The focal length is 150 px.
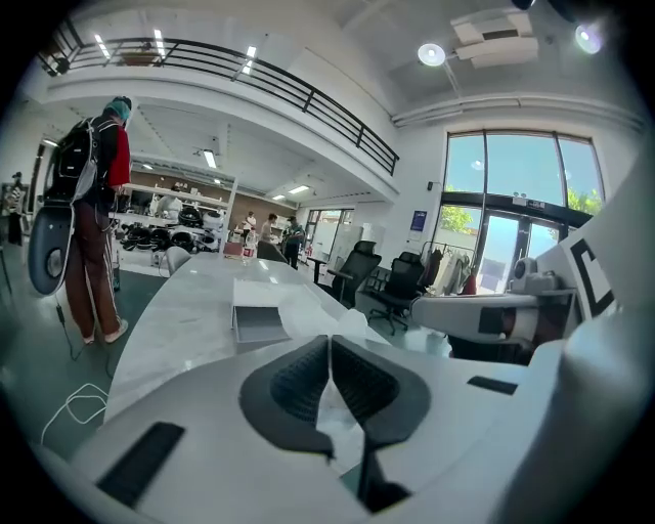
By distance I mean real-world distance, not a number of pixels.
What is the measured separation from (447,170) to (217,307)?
4463 mm

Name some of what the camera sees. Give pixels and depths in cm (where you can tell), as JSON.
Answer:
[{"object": "box", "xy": [258, 316], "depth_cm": 36.7}, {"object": "paper", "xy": [345, 324]}]

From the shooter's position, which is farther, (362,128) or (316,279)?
(362,128)

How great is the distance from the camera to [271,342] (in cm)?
26.8

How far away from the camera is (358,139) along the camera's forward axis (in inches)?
106.08

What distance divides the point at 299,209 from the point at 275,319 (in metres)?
6.138

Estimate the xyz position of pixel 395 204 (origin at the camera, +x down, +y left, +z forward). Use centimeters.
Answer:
(-140.9, -168.5, 348.3)

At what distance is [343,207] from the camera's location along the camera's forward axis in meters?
4.958

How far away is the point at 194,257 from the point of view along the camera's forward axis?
72.5 cm

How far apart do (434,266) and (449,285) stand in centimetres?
50.5

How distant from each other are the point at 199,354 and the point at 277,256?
4.087 ft

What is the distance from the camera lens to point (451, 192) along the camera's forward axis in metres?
2.616

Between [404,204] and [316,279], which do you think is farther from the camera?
[404,204]

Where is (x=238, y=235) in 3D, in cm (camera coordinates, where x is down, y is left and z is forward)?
(-93.8, 322.5, 518.8)

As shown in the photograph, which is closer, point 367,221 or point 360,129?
point 360,129

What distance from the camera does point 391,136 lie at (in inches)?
128.05

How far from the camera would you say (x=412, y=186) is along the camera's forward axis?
314.0 cm

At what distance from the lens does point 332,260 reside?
14.462ft
